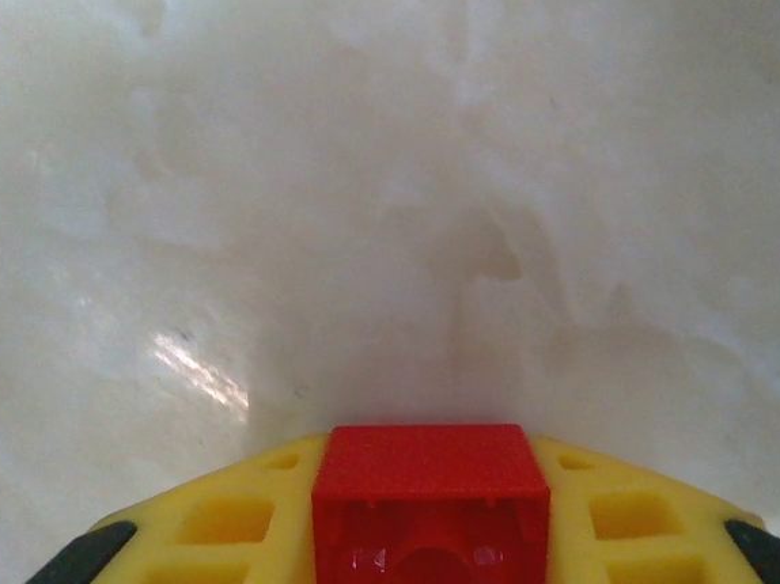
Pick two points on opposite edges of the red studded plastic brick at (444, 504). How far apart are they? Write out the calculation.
Real size ≈ 3.1 cm
Opposite edges: (313, 504), (549, 504)
Size in the image = 549 − 313 = 236 px
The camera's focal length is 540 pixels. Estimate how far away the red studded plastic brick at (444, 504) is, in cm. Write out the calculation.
Distance = focal length × real size / size in the image = 540 × 3.1 / 236 = 7.1 cm
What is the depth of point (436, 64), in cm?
8.3
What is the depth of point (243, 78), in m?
0.084
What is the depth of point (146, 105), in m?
0.084
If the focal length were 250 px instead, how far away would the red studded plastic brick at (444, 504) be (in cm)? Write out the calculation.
Distance = focal length × real size / size in the image = 250 × 3.1 / 236 = 3.3 cm
